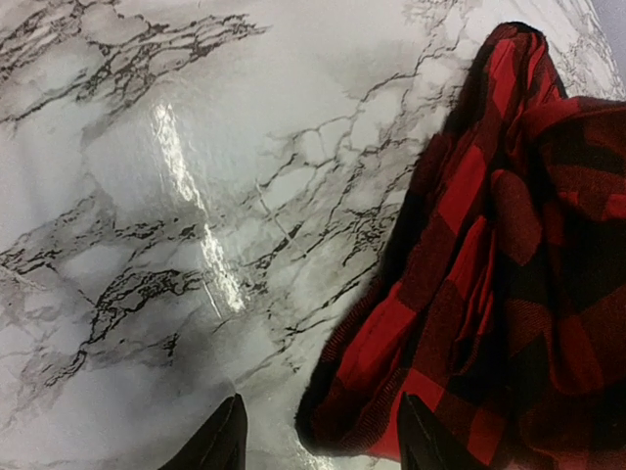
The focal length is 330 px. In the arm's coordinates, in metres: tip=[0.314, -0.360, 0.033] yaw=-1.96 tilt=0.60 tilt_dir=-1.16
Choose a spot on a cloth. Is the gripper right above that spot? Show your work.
Cloth: pixel (490, 317)
Spot straight below the gripper: (298, 388)
Offset right in the picture ≈ 0.082 m
Offset up in the picture ≈ 0.019 m
Picture right, in the arm's axes = (cos(yaw), sin(yaw)) = (cos(-1.96), sin(-1.96)) = (-0.379, -0.925)
Picture up, in the arm's axes = (-sin(yaw), cos(yaw)) = (0.925, -0.379)
Move = offset right · picture right + offset up · picture up = 0.082 · (-0.379, -0.925) + 0.019 · (0.925, -0.379) = (-0.014, -0.083) m
New position = tip + move = (0.314, -0.360) + (-0.014, -0.083) = (0.300, -0.443) m
Distance to move = √((-0.014)² + (-0.083)²) = 0.084 m
Lined up (within 0.02 m)? 0.084 ≥ 0.02, so no
